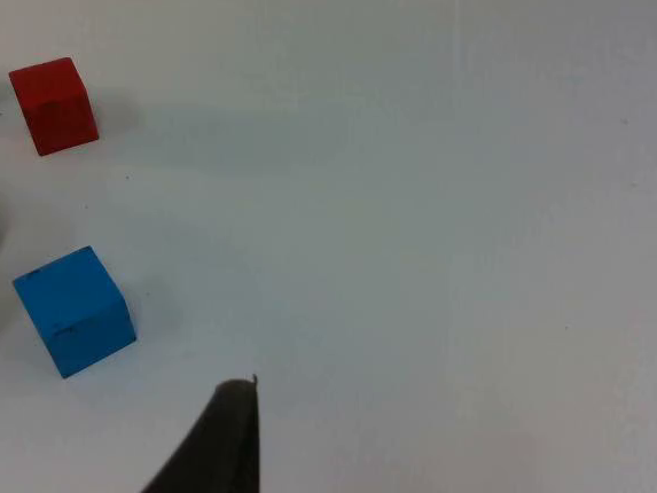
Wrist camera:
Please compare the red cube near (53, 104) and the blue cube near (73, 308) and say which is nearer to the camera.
blue cube

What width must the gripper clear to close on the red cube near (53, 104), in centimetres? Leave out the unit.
4.9

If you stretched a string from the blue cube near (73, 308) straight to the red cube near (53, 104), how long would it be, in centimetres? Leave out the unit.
19.3

